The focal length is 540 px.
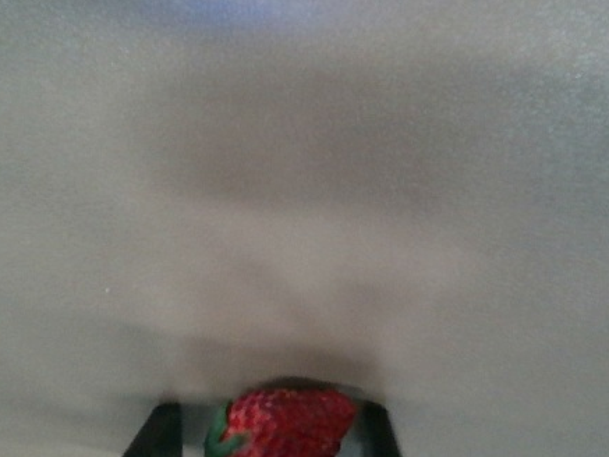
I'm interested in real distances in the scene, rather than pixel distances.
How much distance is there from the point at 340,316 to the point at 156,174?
58 millimetres

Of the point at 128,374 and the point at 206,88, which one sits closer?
the point at 206,88

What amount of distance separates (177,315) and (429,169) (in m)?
0.074

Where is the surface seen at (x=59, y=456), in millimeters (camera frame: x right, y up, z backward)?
(-71, -66, -155)

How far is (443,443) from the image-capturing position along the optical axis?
15.4 cm

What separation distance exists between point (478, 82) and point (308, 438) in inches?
3.66

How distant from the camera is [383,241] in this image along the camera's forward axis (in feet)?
0.439

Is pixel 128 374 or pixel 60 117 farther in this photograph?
pixel 128 374

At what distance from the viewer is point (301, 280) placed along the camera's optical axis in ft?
0.450

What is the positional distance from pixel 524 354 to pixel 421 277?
0.123 feet

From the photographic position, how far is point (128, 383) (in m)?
0.147

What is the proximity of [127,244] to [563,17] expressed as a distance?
0.372 feet

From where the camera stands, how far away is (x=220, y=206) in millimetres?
131

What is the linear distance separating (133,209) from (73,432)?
0.071 m

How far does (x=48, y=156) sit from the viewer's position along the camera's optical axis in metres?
0.127

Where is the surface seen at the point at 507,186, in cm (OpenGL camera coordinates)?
(4.9, 1.0, -12.9)

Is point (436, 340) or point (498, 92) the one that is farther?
point (436, 340)

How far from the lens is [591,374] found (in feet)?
0.480

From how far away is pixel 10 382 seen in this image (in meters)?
0.147

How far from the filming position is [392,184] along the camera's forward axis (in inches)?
5.08

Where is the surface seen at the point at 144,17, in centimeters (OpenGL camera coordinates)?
(-3.5, 4.6, -11.7)
